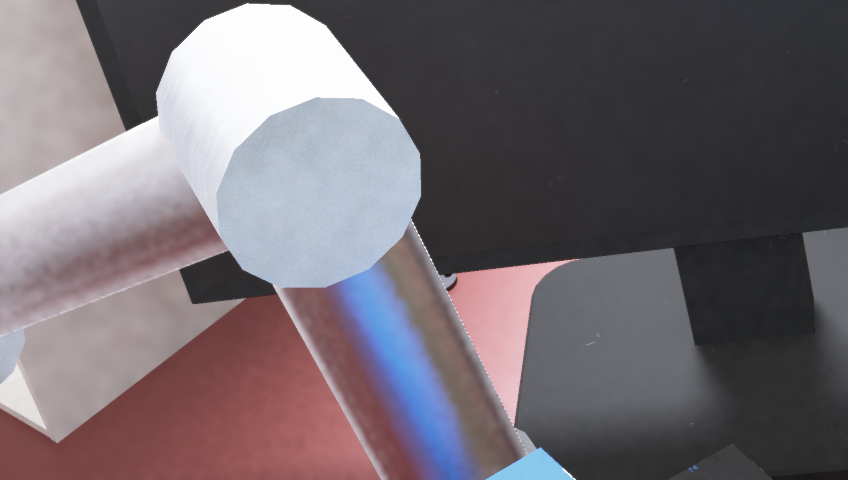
<question>farther from camera: point <79, 362> than point <165, 15>? Reply YES or NO.</question>
<answer>YES.</answer>
<question>Based on this photo, what's the distance between point <435, 246> and point <165, 15>? (in centimetres)</question>
<answer>16.1 cm.</answer>
<question>Distance of point <405, 13> from the lens? (in centimetres)</question>
<answer>91.3 cm.</answer>
<question>Is the camera more than 220 cm away from point <106, 459>? Reply YES or NO.</question>
<answer>NO.</answer>
<question>Checking: how far is point <435, 246> from my camera right now? (in centimetres)</question>
<answer>98.5 cm.</answer>
